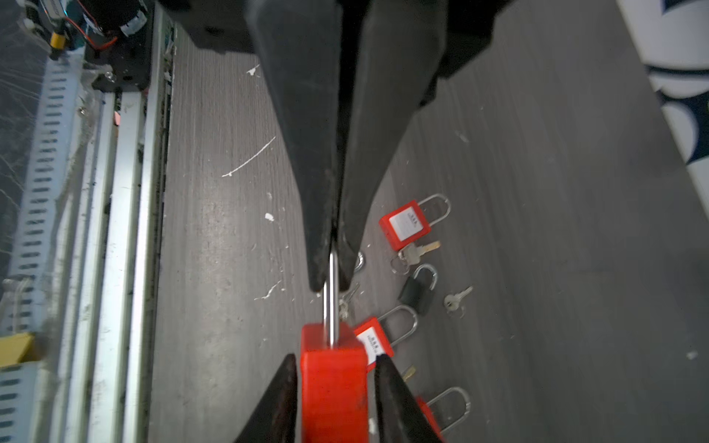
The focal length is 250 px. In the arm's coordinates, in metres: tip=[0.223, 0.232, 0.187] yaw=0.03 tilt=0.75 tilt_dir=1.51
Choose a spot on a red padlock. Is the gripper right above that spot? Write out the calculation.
Red padlock: at (332, 383)
Spot straight below the gripper: (335, 365)
Error right in the picture ≈ -0.002 m
Error up in the picture ≈ -0.001 m
Picture right, in the arm's axes = (cos(yaw), sin(yaw)) = (cos(0.03), sin(0.03)) = (1.000, 0.030)
Picture up, in the arm's axes = (-sin(yaw), cos(yaw)) = (-0.030, 1.000)
Move = error right × picture right + error up × picture up = -0.002 × (1.000, 0.030) + (-0.001) × (-0.030, 1.000) = (-0.002, -0.001) m
New position = tip + move = (0.223, 0.232) + (-0.002, -0.001) = (0.221, 0.231) m
Length of the move = √((-0.002)² + (-0.001)²) = 0.002 m
Lined up (within 0.02 m)? 0.002 < 0.02, so yes
